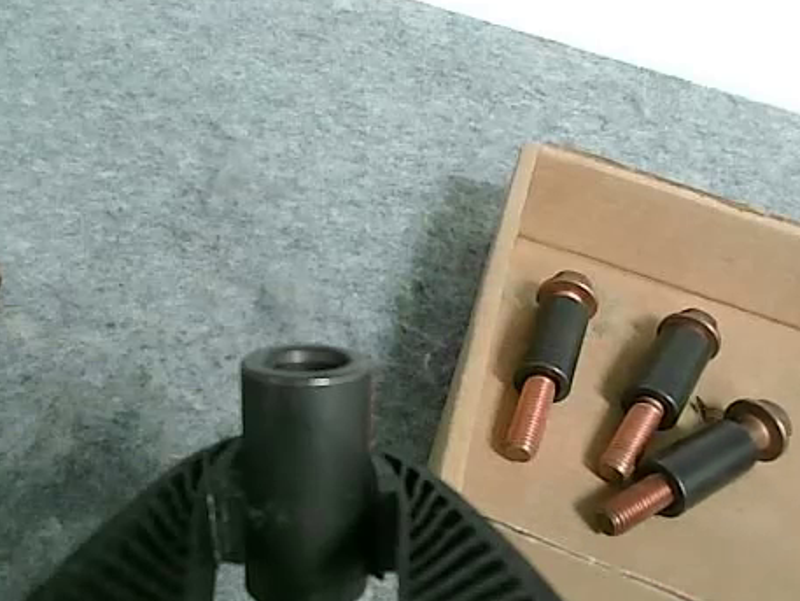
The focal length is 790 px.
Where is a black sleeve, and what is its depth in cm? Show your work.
Position in the image: (307, 400)
Edge pixels: (224, 480), (378, 480)
Apparent size = 378 - 224 = 154 px
Real size ≈ 2.2 cm
Depth = focal length · real size / apparent size = 790 · 2.2 / 154 = 11.3 cm
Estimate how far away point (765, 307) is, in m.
0.291
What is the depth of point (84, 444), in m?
0.211
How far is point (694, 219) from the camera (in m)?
0.277
